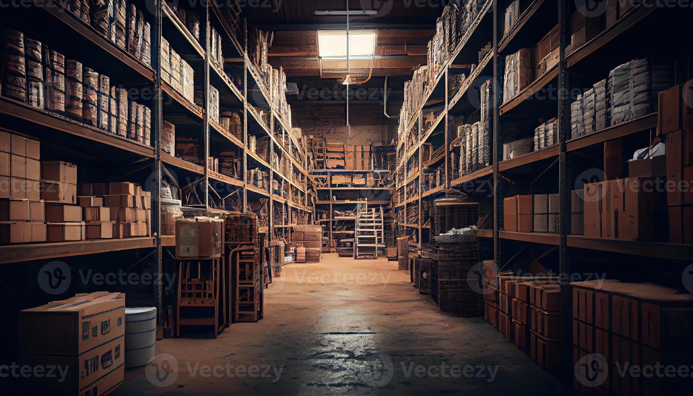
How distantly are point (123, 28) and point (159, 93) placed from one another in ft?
2.18

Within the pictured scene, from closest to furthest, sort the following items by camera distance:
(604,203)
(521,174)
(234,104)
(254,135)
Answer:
(604,203), (521,174), (234,104), (254,135)

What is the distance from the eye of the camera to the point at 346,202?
16.0 metres

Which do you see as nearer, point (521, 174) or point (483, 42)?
point (521, 174)

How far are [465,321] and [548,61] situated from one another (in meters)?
3.05

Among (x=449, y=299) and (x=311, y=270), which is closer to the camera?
(x=449, y=299)

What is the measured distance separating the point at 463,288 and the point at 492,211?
1.19 m

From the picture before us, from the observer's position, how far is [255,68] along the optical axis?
25.8 ft

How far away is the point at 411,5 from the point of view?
9336mm

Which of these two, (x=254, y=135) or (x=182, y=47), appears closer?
(x=182, y=47)

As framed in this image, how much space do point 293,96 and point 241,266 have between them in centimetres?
1308

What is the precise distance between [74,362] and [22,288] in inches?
54.7

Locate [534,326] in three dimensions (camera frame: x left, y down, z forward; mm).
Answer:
(-1663, 1135, 3268)

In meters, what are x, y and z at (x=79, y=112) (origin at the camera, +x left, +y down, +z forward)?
(2.08, -0.67, 2.88)

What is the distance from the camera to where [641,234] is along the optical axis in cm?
224

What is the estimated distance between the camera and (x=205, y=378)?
286 centimetres

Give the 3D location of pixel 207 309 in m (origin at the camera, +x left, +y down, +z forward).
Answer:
(1.54, 1.23, 4.07)

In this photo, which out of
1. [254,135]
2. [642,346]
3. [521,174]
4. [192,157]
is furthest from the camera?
[254,135]

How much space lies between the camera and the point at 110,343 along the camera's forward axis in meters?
2.63

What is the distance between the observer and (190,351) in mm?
3473

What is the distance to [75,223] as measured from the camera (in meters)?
2.74

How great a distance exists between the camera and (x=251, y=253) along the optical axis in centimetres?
475

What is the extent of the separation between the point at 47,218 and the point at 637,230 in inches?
152
